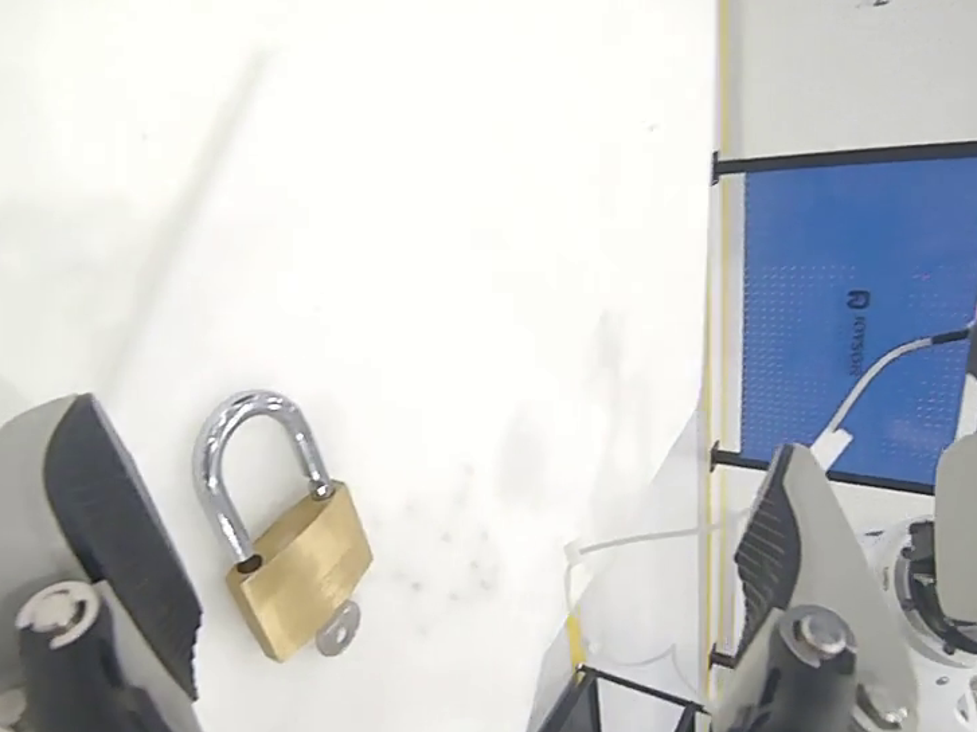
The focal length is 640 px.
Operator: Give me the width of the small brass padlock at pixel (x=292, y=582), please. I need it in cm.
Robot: Approx. 4.0 cm.
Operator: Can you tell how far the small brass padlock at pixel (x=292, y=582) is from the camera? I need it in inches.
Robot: Approx. 7.4 in.
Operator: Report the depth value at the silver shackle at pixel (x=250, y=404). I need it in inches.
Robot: Approx. 6.8 in.
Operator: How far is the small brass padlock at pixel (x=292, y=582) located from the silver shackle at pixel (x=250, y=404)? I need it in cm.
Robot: Approx. 5.4 cm.
